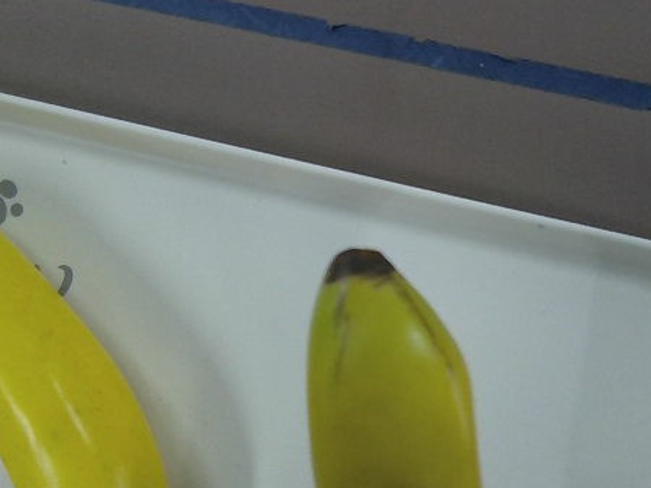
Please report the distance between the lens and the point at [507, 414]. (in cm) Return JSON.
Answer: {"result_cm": 22.6}
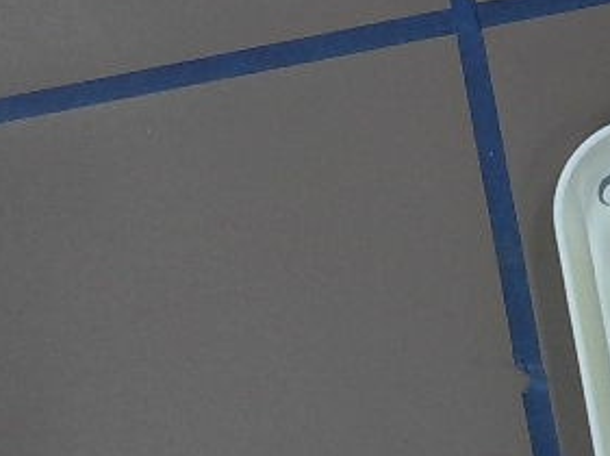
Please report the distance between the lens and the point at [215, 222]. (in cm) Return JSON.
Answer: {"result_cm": 40.2}
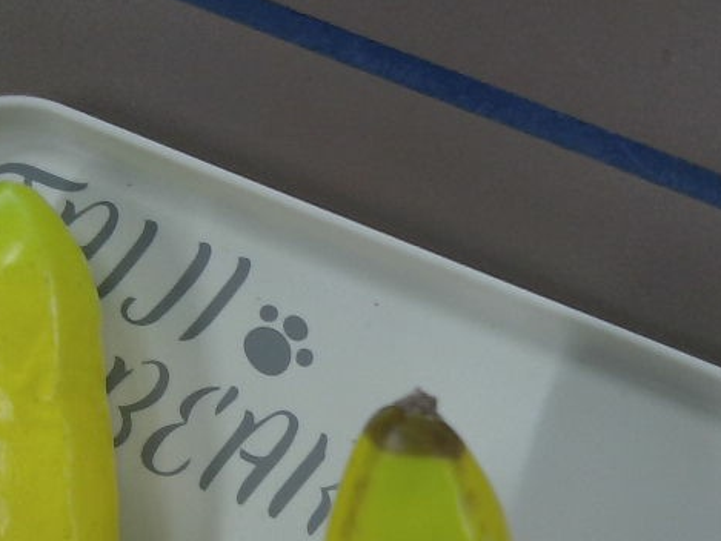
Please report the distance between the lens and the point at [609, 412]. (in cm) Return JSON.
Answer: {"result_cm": 20.1}
